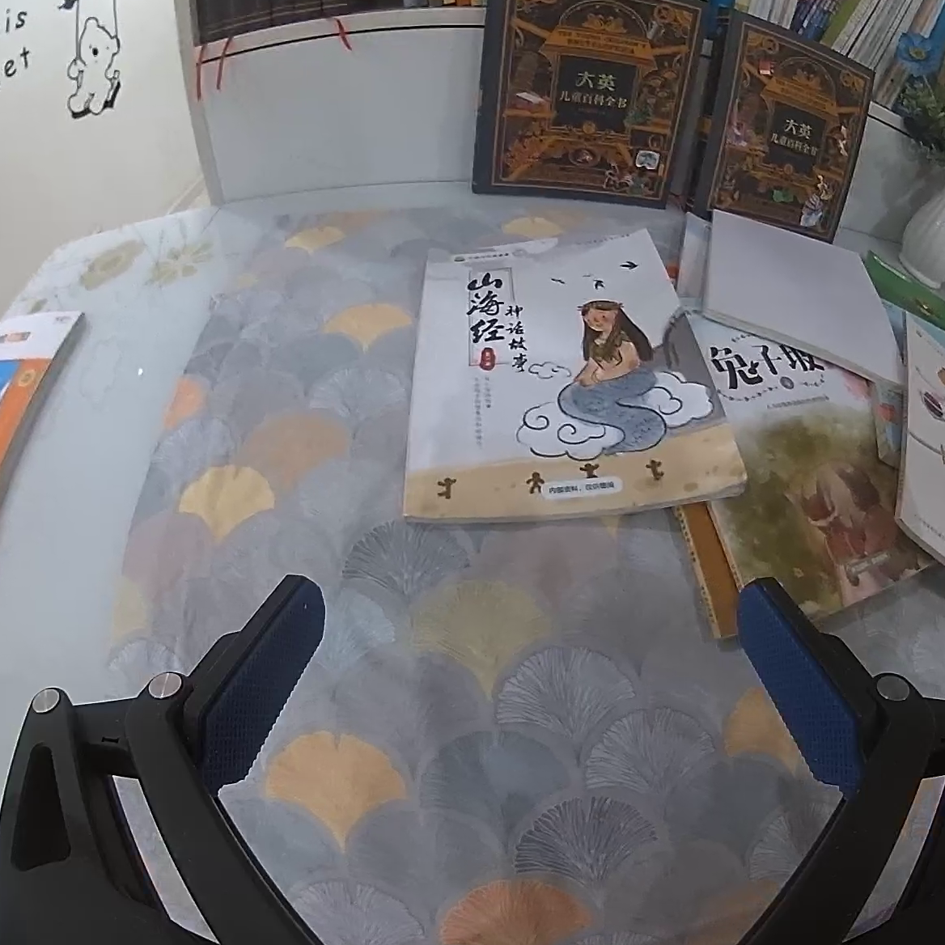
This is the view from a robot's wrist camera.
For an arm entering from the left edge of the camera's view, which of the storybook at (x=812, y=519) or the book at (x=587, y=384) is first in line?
The book

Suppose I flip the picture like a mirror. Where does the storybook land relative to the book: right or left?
Left

